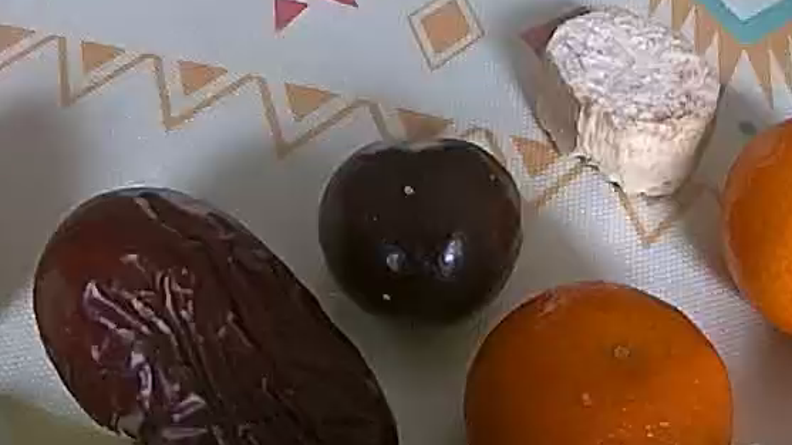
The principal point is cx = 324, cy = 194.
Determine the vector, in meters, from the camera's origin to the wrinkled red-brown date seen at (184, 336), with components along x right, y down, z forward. (-0.016, 0.015, 0.096)
